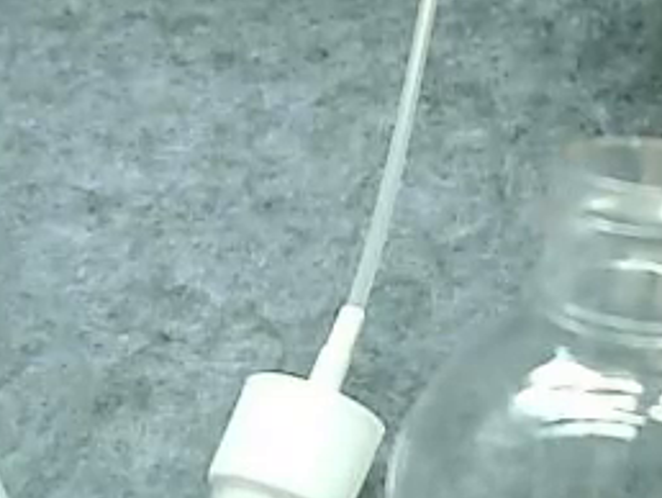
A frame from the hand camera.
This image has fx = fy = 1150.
Say how far the spot at pixel 627,481 is from the spot at pixel 370,103. Report lengths in cm.
15.0 cm

Could you work out the distance between the spot at pixel 465,234 and the spot at pixel 75,19? Report lengths in cm.
10.3 cm

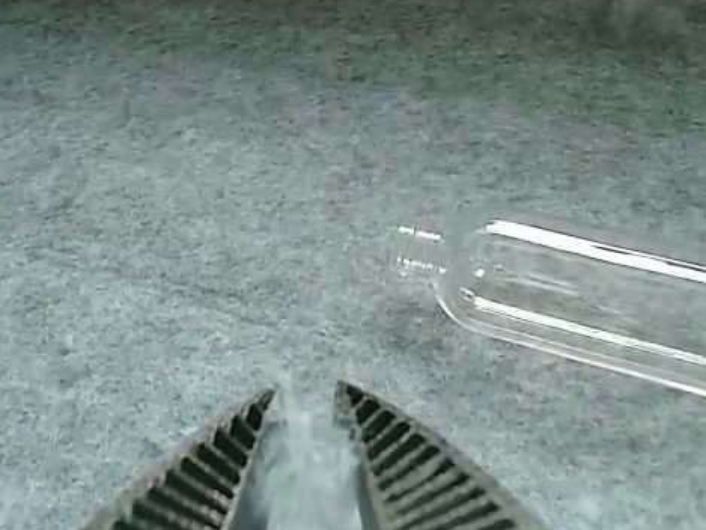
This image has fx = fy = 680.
Say how far the spot at pixel 101,455 is from the spot at pixel 399,428. Report lengths in cm.
12.6 cm

Could you work out the distance between the spot at pixel 557,217 and the spot at pixel 286,216? Report lengths in cm.
10.4 cm

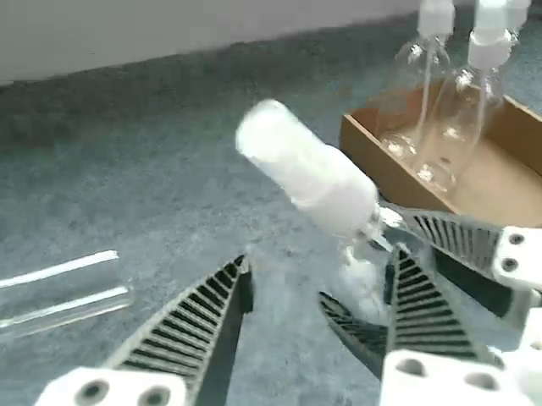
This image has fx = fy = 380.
Say how far the spot at pixel 128,352 is from the spot at pixel 74,390. Report lengths in cm.
1.6 cm

Could you work out the distance between the spot at pixel 455,317 and the spot at pixel 394,374? Report lengths in cm.
2.2 cm

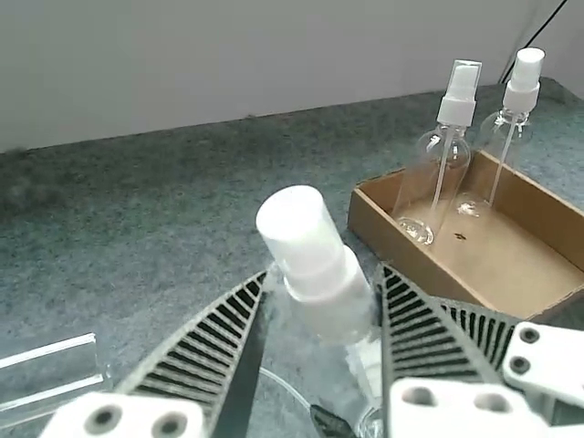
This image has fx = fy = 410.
Say how far the spot at pixel 239,143 is from the spot at pixel 45,280. Report lengths in cm.
23.4 cm

Could you work out the distance between the spot at pixel 210,276 and the spot at pixel 556,77? Report lengths in cm.
67.7 cm

